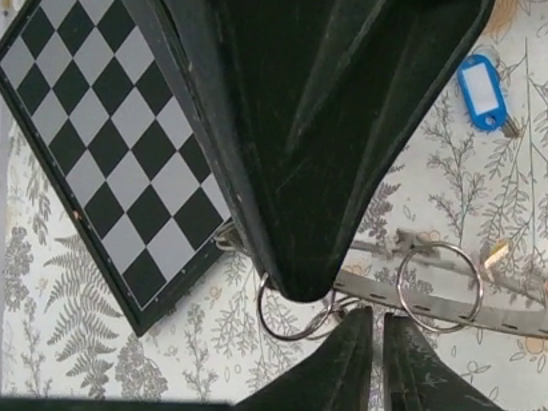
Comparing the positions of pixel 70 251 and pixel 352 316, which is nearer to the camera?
pixel 352 316

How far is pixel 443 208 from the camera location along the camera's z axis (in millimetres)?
356

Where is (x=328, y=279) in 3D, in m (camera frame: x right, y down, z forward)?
(0.013, 0.017, 0.133)

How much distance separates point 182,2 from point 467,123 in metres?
0.288

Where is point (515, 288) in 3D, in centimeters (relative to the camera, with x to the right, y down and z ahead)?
(14.3, 4.9, 32.0)

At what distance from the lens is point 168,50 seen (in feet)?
0.372

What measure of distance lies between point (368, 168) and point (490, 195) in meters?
0.240

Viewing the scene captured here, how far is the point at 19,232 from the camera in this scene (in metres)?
0.600

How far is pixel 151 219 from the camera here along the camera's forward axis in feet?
1.547

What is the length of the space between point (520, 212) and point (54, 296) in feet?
1.401

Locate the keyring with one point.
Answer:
[506, 315]

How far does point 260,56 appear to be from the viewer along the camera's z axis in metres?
0.104

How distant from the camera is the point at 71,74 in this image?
538 mm

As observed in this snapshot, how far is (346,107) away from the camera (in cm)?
12.0

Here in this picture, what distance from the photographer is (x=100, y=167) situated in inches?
20.01

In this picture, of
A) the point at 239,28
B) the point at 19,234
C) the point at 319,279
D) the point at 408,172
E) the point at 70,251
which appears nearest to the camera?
the point at 239,28

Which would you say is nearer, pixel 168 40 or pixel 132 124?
pixel 168 40

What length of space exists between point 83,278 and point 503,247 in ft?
1.228
